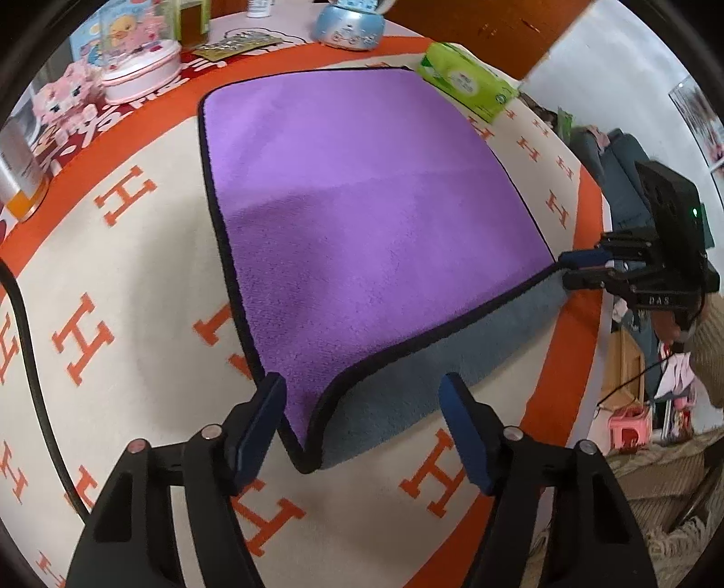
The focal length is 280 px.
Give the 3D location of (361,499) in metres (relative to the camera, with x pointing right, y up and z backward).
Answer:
(0.001, -0.111, -0.133)

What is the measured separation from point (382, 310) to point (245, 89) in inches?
9.60

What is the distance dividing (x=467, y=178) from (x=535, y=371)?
0.601 feet

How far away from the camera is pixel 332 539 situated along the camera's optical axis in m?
0.12

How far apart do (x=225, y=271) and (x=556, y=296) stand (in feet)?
0.83

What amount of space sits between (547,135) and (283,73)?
0.51m

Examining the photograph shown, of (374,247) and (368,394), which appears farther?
(374,247)

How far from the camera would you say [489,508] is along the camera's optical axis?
15.0 cm

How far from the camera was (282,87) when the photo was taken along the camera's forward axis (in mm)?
201

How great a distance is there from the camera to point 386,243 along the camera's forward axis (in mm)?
178

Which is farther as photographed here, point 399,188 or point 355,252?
point 399,188

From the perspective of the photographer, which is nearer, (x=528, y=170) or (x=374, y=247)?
(x=374, y=247)

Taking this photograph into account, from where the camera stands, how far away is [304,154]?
18.2 cm

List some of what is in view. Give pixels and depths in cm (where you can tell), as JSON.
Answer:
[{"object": "pink round box", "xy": [140, 81]}, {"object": "purple towel", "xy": [362, 199], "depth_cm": 18.3}]

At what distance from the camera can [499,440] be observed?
67 millimetres

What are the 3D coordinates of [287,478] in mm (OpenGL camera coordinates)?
(-39, -93, -126)

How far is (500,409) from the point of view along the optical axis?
175 millimetres

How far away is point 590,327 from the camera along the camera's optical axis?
0.24 meters
